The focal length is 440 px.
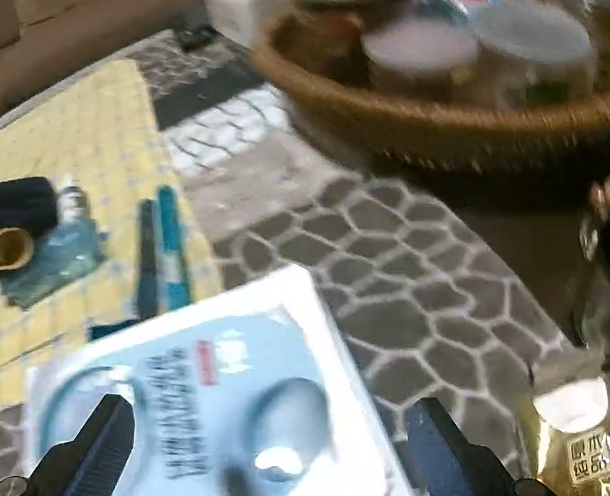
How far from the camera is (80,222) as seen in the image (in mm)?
302

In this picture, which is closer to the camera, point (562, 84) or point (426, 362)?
point (426, 362)

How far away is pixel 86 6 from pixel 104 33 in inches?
13.61

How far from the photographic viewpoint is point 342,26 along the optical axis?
0.394 m

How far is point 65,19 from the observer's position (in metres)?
1.099

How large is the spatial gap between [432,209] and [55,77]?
1109 millimetres

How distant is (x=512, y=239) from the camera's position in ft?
0.821

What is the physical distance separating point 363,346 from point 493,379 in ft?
0.229

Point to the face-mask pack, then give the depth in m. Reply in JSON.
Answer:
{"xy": [210, 421], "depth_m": 0.173}

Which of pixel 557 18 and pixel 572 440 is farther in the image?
pixel 557 18

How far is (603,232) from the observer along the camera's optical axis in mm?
177

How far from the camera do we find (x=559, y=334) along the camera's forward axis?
20.2cm

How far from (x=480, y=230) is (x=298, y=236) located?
116 millimetres

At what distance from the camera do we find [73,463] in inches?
2.80

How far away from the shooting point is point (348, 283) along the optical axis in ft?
0.818

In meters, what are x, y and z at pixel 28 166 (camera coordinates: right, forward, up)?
(-0.328, 0.443, 0.104)

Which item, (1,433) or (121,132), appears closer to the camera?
(1,433)

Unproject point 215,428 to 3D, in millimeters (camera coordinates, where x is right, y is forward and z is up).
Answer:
(-37, 171, -76)
